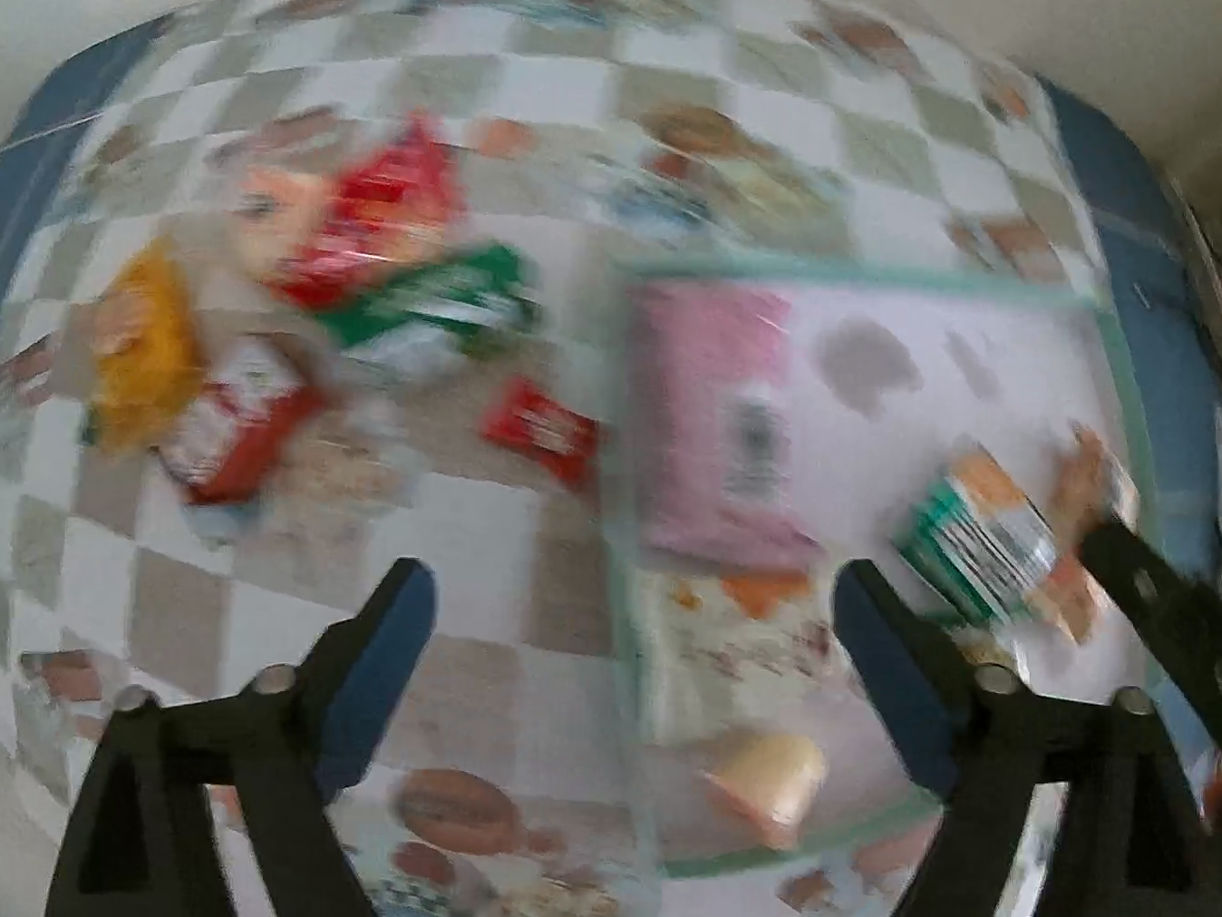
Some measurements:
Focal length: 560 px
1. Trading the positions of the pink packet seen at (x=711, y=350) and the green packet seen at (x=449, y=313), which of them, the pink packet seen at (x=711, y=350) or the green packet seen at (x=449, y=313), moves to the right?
the green packet
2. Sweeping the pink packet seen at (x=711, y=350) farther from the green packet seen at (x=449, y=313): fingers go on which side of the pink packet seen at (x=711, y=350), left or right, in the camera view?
left
